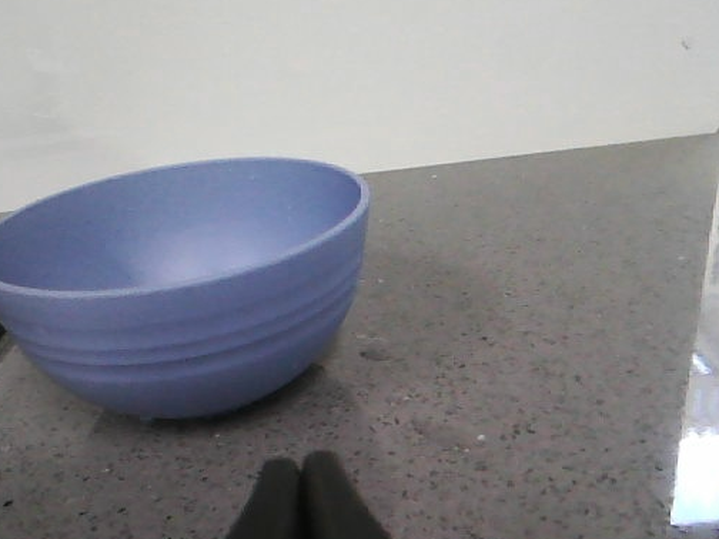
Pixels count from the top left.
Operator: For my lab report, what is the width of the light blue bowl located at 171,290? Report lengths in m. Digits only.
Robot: 0.120
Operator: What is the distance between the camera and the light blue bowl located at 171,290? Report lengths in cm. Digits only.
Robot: 19.9
